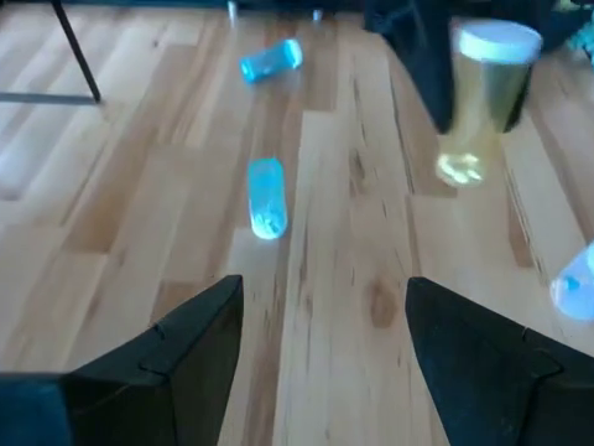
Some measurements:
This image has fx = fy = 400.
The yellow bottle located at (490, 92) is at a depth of 169 mm.
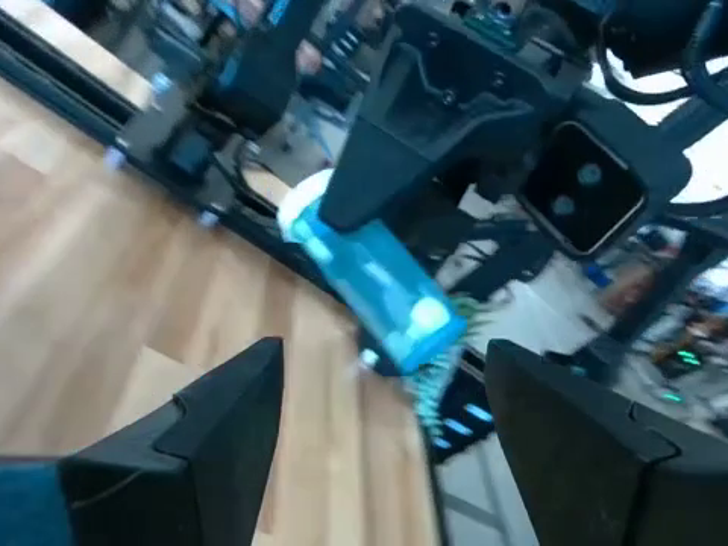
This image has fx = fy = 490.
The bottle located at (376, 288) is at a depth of 152 mm.
